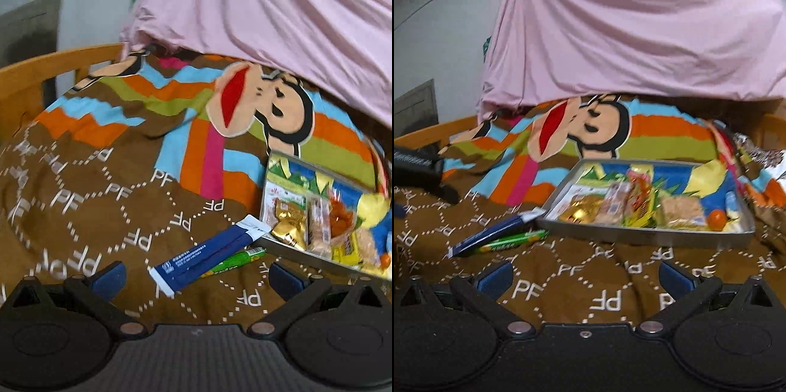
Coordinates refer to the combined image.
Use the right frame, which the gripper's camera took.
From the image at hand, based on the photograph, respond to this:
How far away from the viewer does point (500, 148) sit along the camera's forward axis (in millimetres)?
659

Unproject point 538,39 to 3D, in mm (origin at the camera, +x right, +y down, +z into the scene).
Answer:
(-224, -709, 816)

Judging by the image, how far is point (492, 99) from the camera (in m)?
0.787

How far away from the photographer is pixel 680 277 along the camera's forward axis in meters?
0.096

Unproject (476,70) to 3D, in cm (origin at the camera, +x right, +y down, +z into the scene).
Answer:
(-66.2, -75.6, 106.4)

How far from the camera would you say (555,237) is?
357 mm

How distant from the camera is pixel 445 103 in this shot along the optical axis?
46.41 inches

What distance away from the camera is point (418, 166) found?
0.416 feet

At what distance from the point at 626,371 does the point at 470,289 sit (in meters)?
0.063

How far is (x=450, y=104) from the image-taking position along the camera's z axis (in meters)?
1.179

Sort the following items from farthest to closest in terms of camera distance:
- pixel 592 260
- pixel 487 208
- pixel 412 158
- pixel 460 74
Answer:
pixel 460 74
pixel 487 208
pixel 592 260
pixel 412 158

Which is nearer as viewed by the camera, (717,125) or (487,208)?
(487,208)

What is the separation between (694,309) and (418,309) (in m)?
0.090

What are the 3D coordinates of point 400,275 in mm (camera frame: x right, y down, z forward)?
(-236, 96, 193)

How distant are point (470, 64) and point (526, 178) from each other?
109.6cm

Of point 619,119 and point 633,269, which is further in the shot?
point 619,119

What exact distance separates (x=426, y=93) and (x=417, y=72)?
0.218 metres

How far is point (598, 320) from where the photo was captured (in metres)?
0.206

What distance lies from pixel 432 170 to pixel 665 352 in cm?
17.2

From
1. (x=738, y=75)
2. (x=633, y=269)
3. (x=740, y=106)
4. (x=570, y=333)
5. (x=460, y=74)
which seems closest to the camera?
(x=570, y=333)

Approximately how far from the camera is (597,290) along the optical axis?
24.4 cm

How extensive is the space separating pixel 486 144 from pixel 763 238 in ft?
2.547

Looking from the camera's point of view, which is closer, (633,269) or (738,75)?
(633,269)
